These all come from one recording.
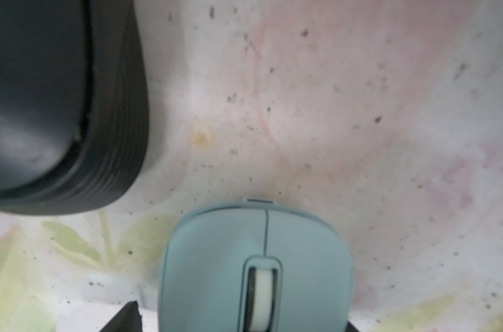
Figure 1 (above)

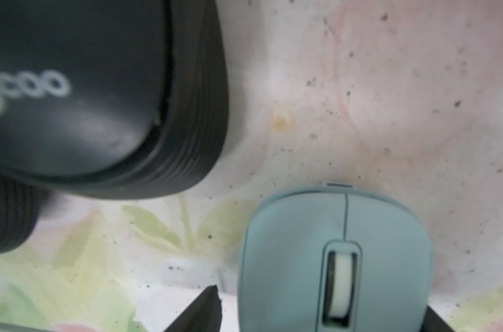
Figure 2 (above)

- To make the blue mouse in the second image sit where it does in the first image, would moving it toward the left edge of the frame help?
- Yes
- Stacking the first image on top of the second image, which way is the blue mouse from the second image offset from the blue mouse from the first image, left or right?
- Right
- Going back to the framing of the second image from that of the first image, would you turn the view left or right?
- Left
